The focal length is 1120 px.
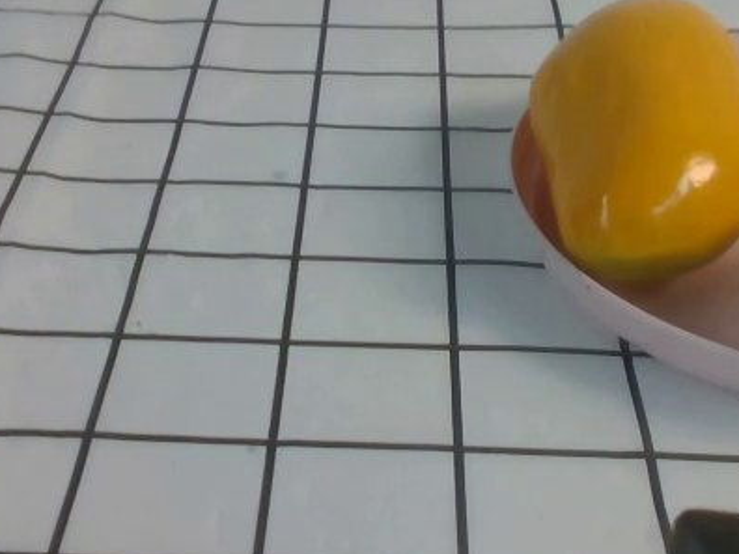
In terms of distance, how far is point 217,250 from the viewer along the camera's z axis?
1.122 feet

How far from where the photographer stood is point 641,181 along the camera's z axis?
0.29 metres

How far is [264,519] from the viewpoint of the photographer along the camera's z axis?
26.2 centimetres

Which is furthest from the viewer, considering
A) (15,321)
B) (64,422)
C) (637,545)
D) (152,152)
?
(152,152)

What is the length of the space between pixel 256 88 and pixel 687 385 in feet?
0.65

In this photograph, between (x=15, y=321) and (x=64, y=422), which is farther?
(x=15, y=321)

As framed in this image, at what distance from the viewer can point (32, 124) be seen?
1.301 feet

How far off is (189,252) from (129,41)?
0.451 ft

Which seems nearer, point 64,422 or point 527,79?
point 64,422

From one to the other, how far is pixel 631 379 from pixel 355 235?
3.80 inches

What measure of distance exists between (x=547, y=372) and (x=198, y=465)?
0.314 feet

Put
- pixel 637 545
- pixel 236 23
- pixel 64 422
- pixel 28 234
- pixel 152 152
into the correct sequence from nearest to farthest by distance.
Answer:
pixel 637 545
pixel 64 422
pixel 28 234
pixel 152 152
pixel 236 23

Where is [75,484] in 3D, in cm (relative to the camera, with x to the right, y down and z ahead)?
(-7.2, 5.1, 27.1)

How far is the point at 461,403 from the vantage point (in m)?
0.29

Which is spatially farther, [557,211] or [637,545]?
[557,211]

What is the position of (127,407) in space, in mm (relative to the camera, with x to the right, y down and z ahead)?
(-63, 34, 290)

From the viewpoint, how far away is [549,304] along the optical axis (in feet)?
1.06

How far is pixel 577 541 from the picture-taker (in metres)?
0.26

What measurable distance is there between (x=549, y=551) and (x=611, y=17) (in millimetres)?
159

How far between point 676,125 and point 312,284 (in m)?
0.11

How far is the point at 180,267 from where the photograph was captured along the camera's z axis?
1.101ft

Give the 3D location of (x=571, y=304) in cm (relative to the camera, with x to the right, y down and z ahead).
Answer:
(5.7, 0.8, 32.2)

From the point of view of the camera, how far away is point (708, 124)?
0.974ft
